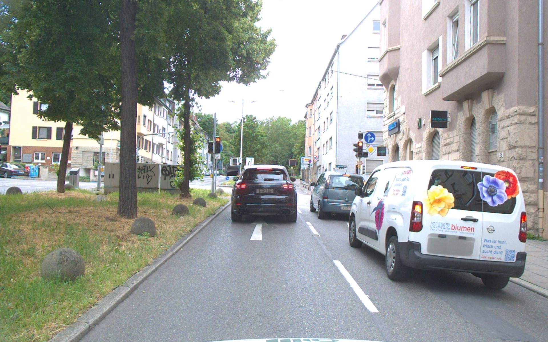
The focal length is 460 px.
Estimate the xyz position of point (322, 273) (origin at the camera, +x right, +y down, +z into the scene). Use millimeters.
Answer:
(672, 1542, 7050)

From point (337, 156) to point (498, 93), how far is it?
105ft

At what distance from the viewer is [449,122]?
17.5 metres

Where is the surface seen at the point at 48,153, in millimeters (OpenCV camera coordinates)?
(-28755, -1771, 57685)

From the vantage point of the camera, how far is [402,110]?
77.2ft

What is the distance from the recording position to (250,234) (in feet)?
36.4

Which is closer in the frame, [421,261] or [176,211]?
[421,261]

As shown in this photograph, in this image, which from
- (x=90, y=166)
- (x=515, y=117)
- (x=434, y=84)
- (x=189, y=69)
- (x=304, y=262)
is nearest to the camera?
(x=304, y=262)

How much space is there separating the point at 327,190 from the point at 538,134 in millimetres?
6301

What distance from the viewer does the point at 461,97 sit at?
16.2 metres

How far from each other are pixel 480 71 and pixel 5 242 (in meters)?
12.8

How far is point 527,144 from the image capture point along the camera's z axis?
12373 millimetres

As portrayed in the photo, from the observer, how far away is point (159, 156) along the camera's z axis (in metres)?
76.3

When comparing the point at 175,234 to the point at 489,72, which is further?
the point at 489,72

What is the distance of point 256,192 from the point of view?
12692mm

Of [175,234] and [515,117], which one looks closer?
[175,234]

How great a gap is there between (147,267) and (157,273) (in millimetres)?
197

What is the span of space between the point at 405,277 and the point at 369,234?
1875 millimetres

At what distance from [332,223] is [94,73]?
7996 mm

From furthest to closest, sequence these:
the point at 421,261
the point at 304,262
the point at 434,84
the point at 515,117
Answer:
the point at 434,84, the point at 515,117, the point at 304,262, the point at 421,261

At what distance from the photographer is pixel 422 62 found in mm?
20708

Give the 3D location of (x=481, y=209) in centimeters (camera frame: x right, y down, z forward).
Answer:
(277, 54, 629)

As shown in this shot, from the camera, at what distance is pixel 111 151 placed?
2160 inches
